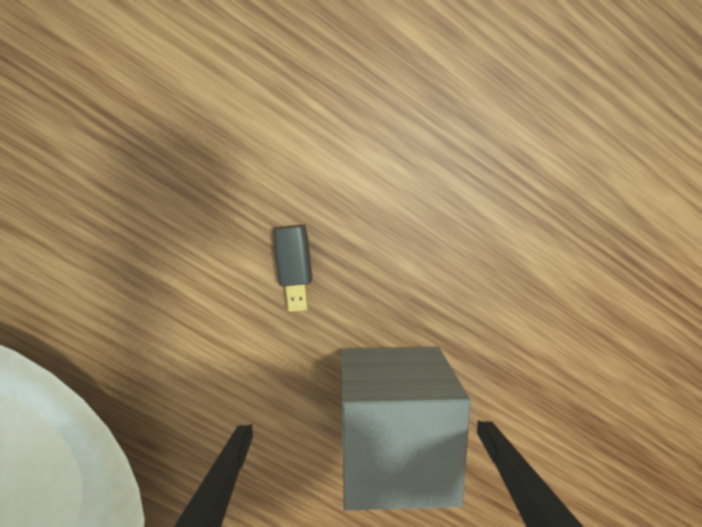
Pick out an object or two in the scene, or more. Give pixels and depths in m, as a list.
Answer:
- block [403,429]: 0.142 m
- plug [292,263]: 0.163 m

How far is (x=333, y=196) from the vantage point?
168 mm

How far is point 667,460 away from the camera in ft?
0.668

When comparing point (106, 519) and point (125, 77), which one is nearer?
point (125, 77)

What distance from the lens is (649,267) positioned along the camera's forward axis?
0.180m

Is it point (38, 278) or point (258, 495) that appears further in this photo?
point (258, 495)

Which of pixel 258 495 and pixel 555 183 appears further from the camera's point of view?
pixel 258 495

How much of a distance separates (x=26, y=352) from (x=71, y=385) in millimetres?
24

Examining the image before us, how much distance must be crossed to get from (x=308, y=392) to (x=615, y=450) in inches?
6.39

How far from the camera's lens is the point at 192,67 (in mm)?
156

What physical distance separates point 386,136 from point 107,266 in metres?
0.135

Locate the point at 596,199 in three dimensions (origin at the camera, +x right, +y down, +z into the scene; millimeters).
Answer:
(109, -28, 173)

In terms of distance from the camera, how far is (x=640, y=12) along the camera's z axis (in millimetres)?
157

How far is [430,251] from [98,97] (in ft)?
0.499

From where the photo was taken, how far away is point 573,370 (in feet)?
0.625

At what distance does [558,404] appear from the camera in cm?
19.4

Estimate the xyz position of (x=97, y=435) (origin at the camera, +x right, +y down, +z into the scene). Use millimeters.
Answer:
(-109, 74, 167)

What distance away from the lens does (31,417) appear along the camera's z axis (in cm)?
18.2
